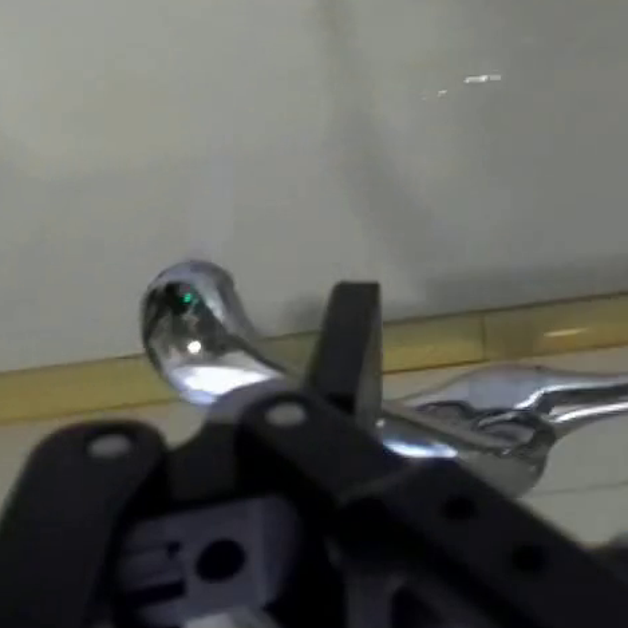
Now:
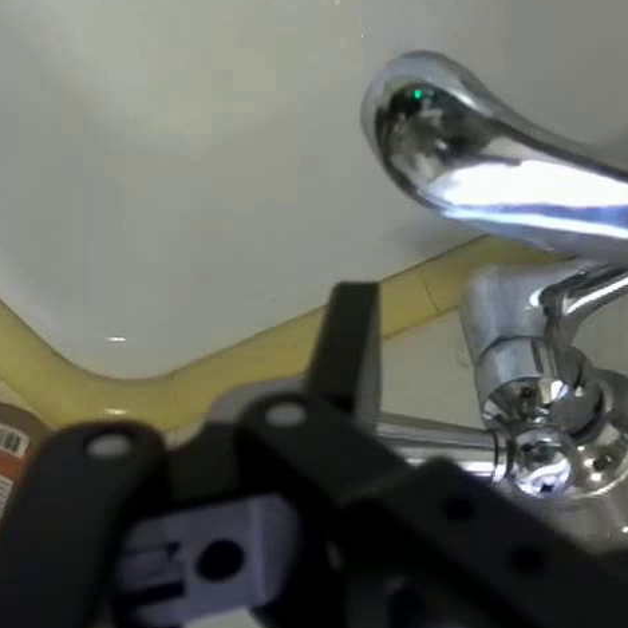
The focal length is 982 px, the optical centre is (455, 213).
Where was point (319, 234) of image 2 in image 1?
[134, 293]
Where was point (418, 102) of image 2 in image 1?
[185, 305]
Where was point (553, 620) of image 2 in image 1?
on the gripper
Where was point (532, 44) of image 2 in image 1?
[372, 179]
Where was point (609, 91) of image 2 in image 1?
[420, 244]
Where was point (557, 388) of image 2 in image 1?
hidden
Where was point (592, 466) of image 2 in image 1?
hidden
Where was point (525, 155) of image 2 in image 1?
[252, 367]
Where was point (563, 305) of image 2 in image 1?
hidden
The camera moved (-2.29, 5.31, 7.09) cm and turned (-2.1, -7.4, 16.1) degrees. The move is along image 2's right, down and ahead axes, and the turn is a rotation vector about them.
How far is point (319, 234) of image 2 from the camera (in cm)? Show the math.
In image 1: (134, 293)
Lens distortion: small
Corrected for the turn = (134, 293) rotated by (2.1, 7.4, -16.1) degrees = (297, 321)
Disparity in y = 321 − 234 = 87 px
Pixels from centre = 321 − 213 = 108 px
Depth = (focal length × move down − pixels from centre × move ahead) / disparity = (982 × 5.31 − 108 × 7.09) / 87 = (5214.42 − 765.72) / 87 = 4448.7 / 87 = 51.1 cm
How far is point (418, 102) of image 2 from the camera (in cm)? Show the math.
In image 1: (185, 305)
Lens distortion: small
Corrected for the turn = (185, 305) rotated by (2.1, 7.4, -16.1) degrees = (346, 319)
Disparity in y = 319 − 102 = 217 px
Pixels from centre = 319 − 213 = 106 px
Depth = (focal length × move down − pixels from centre × move ahead) / disparity = (982 × 5.31 − 106 × 7.09) / 217 = (5214.42 − 751.54) / 217 = 4462.88 / 217 = 20.6 cm
